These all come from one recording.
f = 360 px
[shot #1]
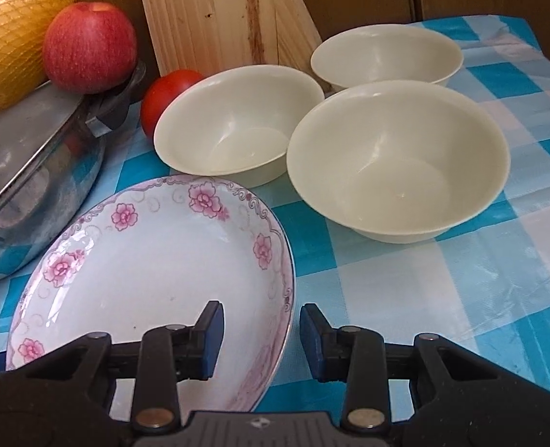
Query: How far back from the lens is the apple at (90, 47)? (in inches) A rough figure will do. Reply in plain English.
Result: It's 9 inches away.
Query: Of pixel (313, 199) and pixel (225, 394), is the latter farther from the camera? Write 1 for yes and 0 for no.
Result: 0
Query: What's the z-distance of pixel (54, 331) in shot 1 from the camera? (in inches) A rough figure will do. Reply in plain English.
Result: I'd estimate 8 inches.
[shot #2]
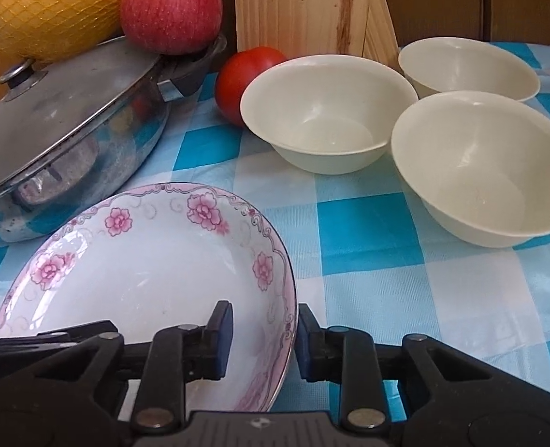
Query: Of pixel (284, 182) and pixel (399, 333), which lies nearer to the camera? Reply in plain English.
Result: pixel (399, 333)
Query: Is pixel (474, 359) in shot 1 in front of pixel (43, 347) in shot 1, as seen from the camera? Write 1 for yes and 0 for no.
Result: 1
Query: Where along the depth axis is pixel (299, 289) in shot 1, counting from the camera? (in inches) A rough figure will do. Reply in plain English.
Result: About 7 inches from the camera.
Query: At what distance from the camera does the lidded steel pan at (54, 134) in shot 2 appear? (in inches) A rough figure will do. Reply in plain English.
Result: About 8 inches.
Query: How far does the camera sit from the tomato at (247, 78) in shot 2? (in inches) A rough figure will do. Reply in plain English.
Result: Roughly 10 inches from the viewpoint.
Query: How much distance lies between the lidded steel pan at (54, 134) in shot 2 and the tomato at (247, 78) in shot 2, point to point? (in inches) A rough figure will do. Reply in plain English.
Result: Roughly 6 inches in a straight line.
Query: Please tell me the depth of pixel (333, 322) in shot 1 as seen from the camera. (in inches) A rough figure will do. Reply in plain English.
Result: Estimated at 7 inches.
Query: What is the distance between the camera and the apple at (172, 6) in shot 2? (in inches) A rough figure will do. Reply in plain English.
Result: 8 inches from the camera.
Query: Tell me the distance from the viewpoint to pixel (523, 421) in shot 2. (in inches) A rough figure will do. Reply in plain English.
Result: 2 inches or so.
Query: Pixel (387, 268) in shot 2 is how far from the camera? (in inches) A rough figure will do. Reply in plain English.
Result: The depth is 7 inches.
